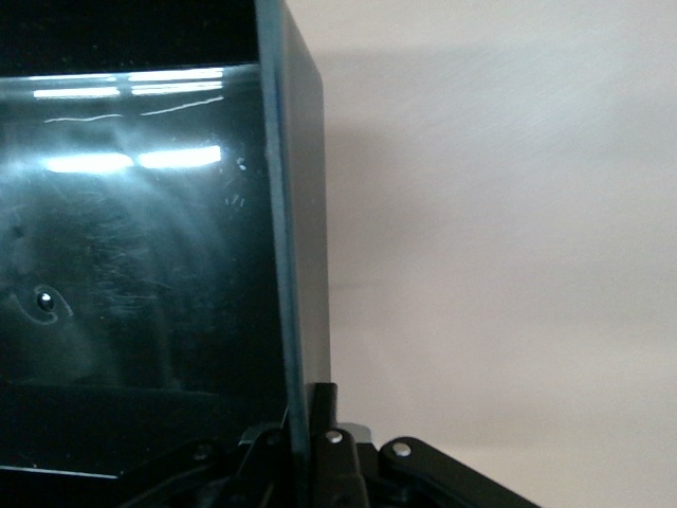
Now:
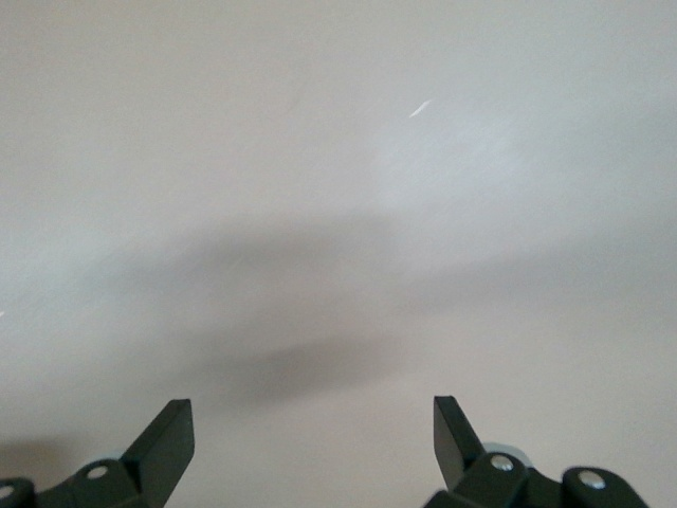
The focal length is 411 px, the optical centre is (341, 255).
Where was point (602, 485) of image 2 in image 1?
on the gripper
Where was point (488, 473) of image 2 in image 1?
on the gripper
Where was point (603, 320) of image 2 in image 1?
out of view
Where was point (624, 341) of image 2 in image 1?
out of view
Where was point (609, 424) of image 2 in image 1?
out of view
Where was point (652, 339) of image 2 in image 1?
out of view
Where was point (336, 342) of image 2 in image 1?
[493, 238]
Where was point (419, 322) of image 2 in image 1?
[597, 234]
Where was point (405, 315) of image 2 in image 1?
[584, 223]
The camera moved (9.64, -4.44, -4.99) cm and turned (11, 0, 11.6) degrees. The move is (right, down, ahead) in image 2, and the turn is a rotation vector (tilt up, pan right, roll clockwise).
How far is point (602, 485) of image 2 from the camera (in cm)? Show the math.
In image 1: it moves with the camera, so can't triangulate
Estimated depth ≈ 9.2 cm
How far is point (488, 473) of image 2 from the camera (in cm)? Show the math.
In image 1: it moves with the camera, so can't triangulate
Estimated depth ≈ 10.0 cm
